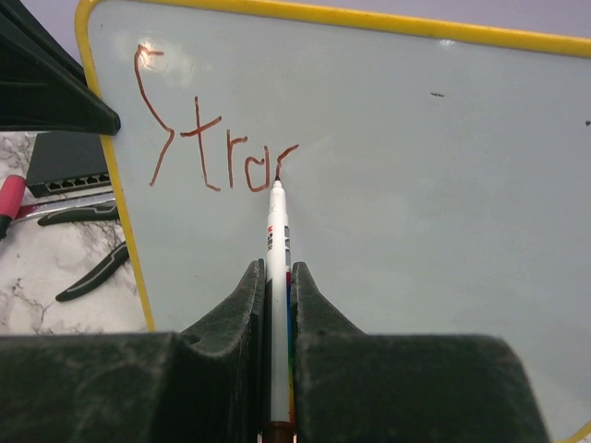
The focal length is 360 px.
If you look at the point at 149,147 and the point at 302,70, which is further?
the point at 149,147

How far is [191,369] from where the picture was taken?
1.69 inches

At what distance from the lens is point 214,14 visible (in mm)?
159

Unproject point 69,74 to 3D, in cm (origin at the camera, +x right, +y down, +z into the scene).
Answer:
(-11.7, -7.7, 18.3)

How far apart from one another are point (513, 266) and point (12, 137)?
0.640 meters

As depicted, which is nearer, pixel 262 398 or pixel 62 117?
pixel 262 398

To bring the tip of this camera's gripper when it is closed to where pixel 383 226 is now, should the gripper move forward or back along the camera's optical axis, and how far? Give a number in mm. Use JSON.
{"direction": "forward", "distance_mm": 56}

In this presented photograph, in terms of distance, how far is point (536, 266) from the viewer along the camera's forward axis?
19.9 centimetres

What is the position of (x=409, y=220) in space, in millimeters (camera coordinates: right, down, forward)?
(61, -2, 200)

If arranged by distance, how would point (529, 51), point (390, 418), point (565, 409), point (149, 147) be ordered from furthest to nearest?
point (565, 409)
point (149, 147)
point (529, 51)
point (390, 418)

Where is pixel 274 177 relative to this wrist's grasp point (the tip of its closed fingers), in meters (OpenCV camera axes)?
(-0.007, -0.045, 0.052)

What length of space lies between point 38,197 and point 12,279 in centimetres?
11.5

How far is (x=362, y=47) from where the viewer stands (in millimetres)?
156

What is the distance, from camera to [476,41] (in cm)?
14.6

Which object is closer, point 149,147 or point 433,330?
point 149,147

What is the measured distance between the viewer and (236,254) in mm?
239

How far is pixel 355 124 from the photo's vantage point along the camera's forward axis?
17.5 centimetres

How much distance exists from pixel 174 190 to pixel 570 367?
0.281 meters

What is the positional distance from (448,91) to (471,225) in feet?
0.241

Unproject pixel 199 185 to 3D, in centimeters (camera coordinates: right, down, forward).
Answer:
(-5.8, -2.3, 21.3)

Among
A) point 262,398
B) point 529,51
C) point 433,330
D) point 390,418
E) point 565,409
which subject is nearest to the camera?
point 390,418

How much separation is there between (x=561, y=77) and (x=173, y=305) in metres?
0.274

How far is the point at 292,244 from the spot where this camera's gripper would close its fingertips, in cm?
7.6

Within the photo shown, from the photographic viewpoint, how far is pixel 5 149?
49.9cm

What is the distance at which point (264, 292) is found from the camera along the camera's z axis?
115mm

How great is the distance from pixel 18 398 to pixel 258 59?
0.164 metres

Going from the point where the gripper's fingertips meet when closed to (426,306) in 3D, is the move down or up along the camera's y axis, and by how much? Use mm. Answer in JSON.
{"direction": "down", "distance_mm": 34}
